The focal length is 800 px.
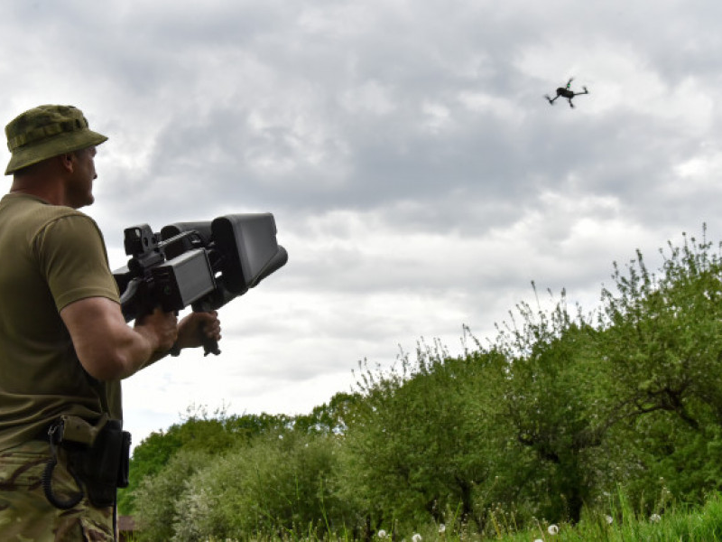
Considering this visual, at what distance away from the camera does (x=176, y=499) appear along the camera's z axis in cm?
5151

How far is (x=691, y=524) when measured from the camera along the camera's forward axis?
21.7ft

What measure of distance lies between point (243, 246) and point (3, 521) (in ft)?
5.59

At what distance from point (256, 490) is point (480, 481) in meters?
11.0

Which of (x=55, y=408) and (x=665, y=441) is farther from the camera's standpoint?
(x=665, y=441)

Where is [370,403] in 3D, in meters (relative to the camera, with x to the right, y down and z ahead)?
(0.37, 5.22, 31.44)

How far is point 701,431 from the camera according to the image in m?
20.6

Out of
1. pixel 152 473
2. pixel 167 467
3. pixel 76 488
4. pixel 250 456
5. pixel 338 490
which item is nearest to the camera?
pixel 76 488

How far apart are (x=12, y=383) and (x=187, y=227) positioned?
1159mm

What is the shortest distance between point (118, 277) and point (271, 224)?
120 cm

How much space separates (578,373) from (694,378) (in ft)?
13.5

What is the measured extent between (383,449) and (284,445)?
10.8 meters

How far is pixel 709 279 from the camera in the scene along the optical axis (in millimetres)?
23835

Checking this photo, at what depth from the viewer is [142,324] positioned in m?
3.28

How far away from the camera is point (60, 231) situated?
2.98 m

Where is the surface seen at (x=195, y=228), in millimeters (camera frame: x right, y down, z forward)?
(-816, -211, 3914)

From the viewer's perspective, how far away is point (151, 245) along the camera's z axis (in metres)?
3.47

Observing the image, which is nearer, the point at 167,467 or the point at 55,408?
the point at 55,408

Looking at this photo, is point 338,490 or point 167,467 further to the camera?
point 167,467

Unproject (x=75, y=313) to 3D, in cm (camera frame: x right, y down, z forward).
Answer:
(-104, 16, 288)

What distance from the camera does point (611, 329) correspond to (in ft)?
74.1

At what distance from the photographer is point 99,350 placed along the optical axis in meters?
2.86

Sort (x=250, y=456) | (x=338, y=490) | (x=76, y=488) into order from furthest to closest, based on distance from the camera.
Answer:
(x=250, y=456) → (x=338, y=490) → (x=76, y=488)
